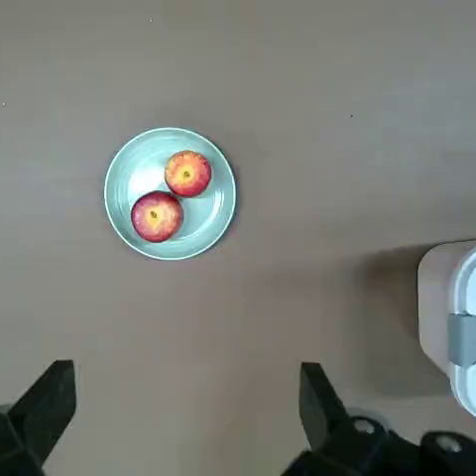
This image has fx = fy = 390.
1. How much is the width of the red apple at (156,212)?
about 7.4 centimetres
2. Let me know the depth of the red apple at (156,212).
about 54.5 centimetres
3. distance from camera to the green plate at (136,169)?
about 59.7 centimetres
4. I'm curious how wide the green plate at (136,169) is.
about 19.9 centimetres
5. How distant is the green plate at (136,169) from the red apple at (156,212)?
about 9.7 centimetres
